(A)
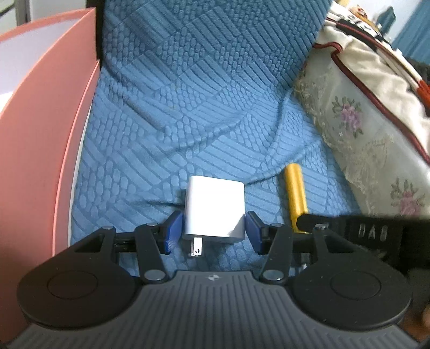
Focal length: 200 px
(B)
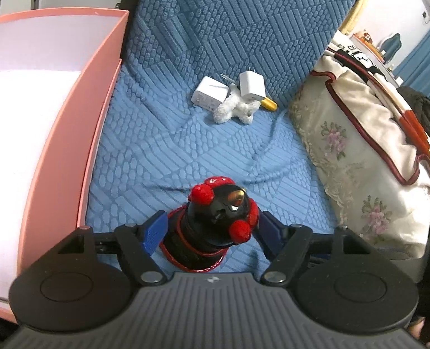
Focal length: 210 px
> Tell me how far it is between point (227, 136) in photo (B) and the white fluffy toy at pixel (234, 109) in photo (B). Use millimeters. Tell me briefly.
Close to 55 mm.
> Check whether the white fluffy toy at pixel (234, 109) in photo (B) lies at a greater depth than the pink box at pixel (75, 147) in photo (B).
Yes.
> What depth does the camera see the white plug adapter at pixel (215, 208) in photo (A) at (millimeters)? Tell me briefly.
About 147 mm.
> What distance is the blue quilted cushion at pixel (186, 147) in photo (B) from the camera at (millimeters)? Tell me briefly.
Estimated at 286 mm.
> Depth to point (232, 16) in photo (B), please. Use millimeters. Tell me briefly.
Depth: 279 mm.
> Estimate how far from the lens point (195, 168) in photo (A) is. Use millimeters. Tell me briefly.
Roughly 220 mm from the viewpoint.
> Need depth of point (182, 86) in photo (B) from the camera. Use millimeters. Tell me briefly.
Close to 350 mm.
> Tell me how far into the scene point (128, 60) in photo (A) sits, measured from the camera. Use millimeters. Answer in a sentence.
It's roughly 255 mm from the lens.
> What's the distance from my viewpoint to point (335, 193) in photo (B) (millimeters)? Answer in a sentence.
It's roughly 338 mm from the lens.
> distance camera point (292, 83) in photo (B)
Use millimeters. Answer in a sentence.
It's about 404 mm away.
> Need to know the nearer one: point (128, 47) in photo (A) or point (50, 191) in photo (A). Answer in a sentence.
The nearer one is point (50, 191) in photo (A).
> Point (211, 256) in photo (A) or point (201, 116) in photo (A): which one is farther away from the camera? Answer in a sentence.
It's point (201, 116) in photo (A).
